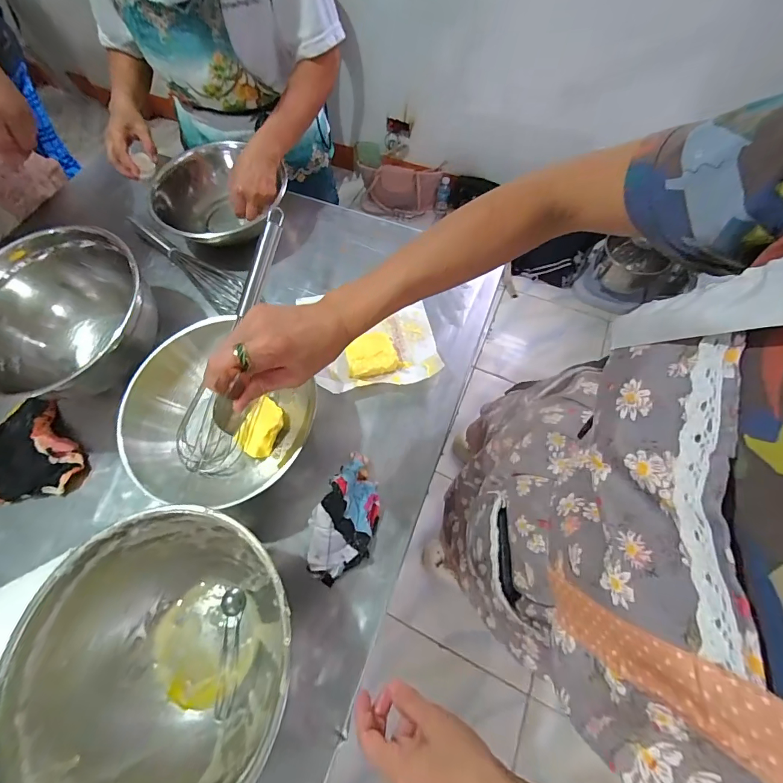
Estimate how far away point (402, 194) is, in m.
1.75
